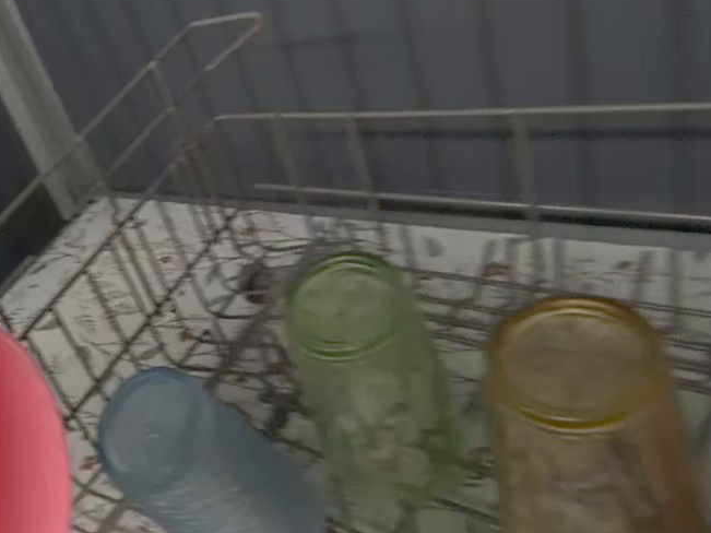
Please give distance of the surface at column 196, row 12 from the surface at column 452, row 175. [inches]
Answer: Approx. 11.0 inches.
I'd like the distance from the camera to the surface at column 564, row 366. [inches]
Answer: Approx. 13.7 inches.
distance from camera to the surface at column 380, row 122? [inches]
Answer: Approx. 29.1 inches.
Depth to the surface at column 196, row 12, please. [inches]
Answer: Approx. 29.0 inches.
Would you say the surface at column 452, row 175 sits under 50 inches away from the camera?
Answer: Yes.
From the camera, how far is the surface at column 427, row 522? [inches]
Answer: Approx. 20.1 inches.
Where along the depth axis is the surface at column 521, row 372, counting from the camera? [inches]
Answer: Approx. 13.8 inches.
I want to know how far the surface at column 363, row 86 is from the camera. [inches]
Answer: Approx. 28.3 inches.
